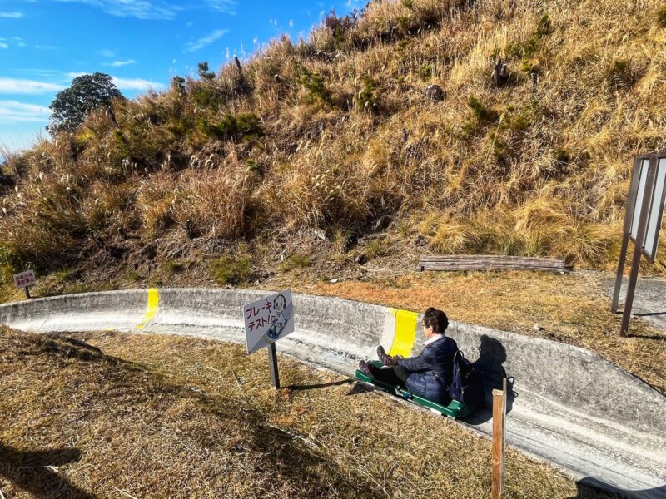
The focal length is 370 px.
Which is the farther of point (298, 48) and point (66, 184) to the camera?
point (298, 48)

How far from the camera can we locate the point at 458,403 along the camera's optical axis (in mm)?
3402

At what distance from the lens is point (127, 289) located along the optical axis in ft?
26.4

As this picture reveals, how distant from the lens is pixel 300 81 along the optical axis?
12.1m

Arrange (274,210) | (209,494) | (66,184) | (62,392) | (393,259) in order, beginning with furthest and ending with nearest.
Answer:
1. (66,184)
2. (274,210)
3. (393,259)
4. (62,392)
5. (209,494)

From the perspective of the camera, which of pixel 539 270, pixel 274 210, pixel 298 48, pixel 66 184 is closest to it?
pixel 539 270

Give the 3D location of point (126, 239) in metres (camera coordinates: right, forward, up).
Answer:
(-5.49, 9.73, 0.28)

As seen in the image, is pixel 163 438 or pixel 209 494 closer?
pixel 209 494

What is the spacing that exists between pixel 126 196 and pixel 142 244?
2.45 metres

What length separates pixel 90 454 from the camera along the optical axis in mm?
2562

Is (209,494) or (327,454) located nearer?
(209,494)

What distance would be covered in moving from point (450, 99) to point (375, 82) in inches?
106

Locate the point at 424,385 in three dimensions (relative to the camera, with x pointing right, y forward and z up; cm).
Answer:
(89, 358, -133)

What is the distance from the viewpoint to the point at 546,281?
5.54 m

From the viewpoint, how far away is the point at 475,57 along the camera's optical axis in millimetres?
10148

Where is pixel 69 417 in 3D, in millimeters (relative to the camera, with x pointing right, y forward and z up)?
(-2132, 2957, -1364)

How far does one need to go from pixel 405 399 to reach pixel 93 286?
26.7 ft

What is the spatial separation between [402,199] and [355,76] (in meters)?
5.82

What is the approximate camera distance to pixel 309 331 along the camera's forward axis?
5.54 meters

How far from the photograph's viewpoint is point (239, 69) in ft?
47.4

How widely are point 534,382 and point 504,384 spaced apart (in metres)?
2.03

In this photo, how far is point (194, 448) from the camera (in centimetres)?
265

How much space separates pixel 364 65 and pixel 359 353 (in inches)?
411
